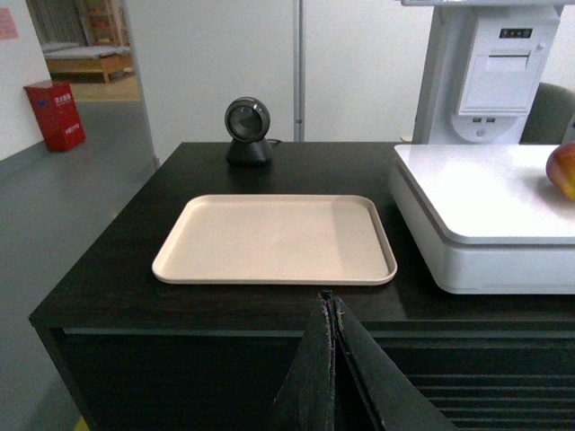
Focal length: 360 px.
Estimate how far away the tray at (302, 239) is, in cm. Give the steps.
Real span ≈ 30.1 cm
Edges: (167, 238), (387, 240)
Apparent span = √((387 - 167)² + (240 - 238)²) = 220 px
Depth = focal length · real span / apparent span = 360 · 30.1 / 220 = 49.3 cm
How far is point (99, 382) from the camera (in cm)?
43.5
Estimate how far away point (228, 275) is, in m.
0.445
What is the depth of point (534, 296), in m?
0.402
